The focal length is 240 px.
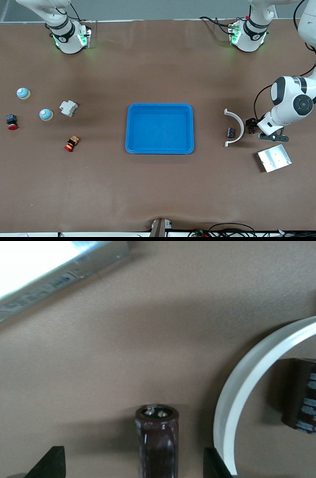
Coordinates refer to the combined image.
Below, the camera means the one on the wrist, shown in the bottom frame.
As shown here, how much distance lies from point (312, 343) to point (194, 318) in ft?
0.286

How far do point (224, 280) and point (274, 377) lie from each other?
0.079 metres

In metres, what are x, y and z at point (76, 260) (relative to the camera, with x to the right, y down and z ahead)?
(-0.041, -0.050, 0.120)

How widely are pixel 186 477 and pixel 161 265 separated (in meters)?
0.160

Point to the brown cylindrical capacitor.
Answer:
(157, 452)

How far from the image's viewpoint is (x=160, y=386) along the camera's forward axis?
17.0cm

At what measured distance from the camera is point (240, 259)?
0.158 metres

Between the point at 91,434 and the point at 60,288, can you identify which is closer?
the point at 60,288

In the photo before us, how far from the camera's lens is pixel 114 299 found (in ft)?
0.516

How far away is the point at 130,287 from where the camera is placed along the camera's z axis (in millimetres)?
157

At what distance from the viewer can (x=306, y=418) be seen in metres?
0.153

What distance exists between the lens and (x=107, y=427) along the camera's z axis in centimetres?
17.3

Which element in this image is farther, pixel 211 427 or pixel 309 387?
pixel 211 427

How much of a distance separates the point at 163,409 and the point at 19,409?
105 millimetres

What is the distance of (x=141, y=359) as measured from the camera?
0.165 m

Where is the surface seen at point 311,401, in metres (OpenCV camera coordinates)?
(0.097, 0.027, 0.151)

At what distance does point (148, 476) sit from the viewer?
153 mm
